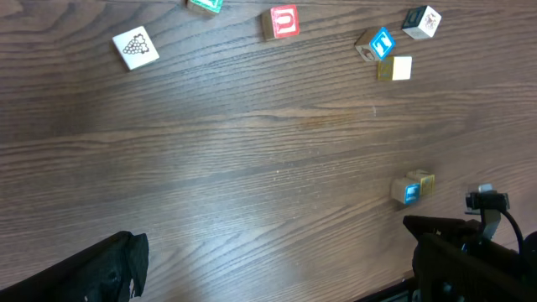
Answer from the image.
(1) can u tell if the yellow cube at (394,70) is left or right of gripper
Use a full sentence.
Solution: In this image, the yellow cube at (394,70) sits on the gripper's right.
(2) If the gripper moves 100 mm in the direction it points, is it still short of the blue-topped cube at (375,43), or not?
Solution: Yep
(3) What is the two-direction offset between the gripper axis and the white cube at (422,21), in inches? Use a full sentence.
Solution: Aligning the claw with the white cube at (422,21) in the gripper frame takes 7.9 in right and 2.8 in up.
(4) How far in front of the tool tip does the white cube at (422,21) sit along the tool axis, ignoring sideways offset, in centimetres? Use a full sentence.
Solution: Only counting the approach direction, the white cube at (422,21) is forward of the fingertip plane by 32.1 cm.
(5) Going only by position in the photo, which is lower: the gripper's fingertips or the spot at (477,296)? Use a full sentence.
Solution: In the photo, the spot at (477,296) appears lower than the gripper's fingertips.
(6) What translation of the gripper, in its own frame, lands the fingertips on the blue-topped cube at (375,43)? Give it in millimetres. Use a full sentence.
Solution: In the tool frame, the offset from the fingertips to the blue-topped cube at (375,43) is 131 mm right, 45 mm up and 290 mm forward.
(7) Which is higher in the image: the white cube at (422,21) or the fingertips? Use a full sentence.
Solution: In the image, the white cube at (422,21) appears higher than the fingertips.
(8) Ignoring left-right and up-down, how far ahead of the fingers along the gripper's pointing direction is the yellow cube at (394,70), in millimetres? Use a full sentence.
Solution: The gripper's remaining advance to be level with the yellow cube at (394,70) is 299 mm.
